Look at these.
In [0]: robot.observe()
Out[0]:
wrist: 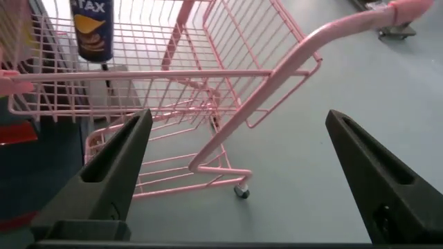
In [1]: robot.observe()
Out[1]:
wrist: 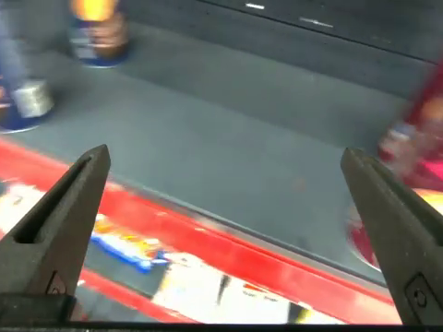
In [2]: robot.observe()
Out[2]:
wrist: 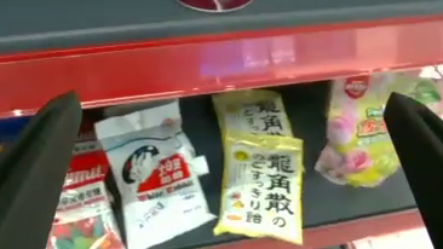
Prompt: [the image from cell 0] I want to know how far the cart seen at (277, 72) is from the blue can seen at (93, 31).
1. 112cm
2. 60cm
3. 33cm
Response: 3

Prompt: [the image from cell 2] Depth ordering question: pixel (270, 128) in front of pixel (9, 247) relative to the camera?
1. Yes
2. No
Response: 2

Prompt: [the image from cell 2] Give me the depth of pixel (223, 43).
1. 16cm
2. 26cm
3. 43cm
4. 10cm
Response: 2

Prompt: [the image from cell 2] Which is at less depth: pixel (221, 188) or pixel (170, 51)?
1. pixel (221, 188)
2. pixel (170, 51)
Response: 2

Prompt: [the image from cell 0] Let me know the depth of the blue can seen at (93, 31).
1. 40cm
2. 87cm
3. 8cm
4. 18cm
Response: 1

